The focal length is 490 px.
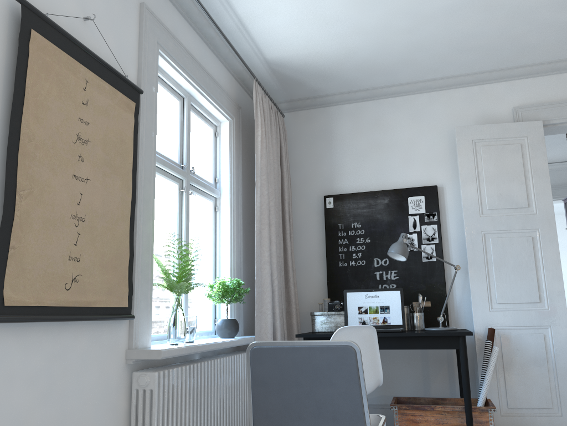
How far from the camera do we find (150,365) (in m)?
2.44

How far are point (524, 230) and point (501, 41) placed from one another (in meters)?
1.41

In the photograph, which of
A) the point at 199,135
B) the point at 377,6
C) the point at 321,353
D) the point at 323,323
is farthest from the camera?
the point at 323,323

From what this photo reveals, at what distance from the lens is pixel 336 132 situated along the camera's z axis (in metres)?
4.41

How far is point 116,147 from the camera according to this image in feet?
7.31

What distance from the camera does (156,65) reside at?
2.70 m

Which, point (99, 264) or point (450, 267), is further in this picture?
point (450, 267)

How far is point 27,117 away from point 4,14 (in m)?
0.37

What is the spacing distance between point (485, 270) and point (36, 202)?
314 centimetres

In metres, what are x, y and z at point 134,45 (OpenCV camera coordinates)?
(-0.76, -0.91, 2.52)

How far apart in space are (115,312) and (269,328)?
4.93 ft

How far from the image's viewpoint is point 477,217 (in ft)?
12.4

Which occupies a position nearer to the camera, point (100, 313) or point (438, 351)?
point (100, 313)

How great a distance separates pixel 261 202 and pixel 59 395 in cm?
206

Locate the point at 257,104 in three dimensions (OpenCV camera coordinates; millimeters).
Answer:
(-194, -887, 3695)

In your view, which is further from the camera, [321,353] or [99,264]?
[99,264]

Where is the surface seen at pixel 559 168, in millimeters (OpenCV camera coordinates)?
(3709, -720, 6597)

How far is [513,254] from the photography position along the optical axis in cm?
371

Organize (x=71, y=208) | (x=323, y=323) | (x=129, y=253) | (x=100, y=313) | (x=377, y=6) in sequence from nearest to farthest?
(x=71, y=208), (x=100, y=313), (x=129, y=253), (x=377, y=6), (x=323, y=323)

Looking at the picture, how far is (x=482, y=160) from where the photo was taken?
3.87 metres

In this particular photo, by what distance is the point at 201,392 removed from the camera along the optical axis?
2.64 metres

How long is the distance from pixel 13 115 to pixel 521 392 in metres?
3.59

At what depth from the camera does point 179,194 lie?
308cm
